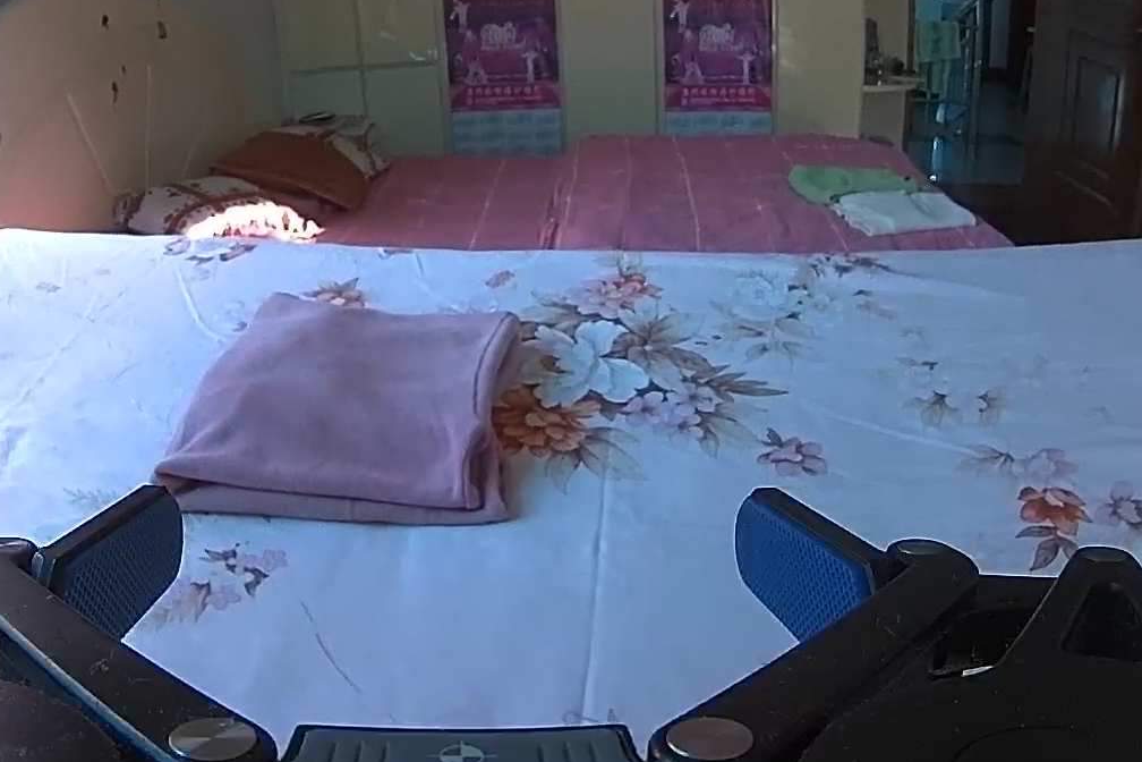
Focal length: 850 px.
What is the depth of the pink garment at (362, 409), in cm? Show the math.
Actual size ~ 22.5 cm
Opposite edges: (191, 399), (491, 418)
Apparent size = sqrt((491 - 191)**2 + (418 - 399)**2) = 301 px
Depth = focal length * actual size / apparent size = 850 * 22.5 / 301 = 63.5 cm
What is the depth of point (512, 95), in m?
2.91
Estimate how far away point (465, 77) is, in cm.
291.5
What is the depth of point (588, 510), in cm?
54.1
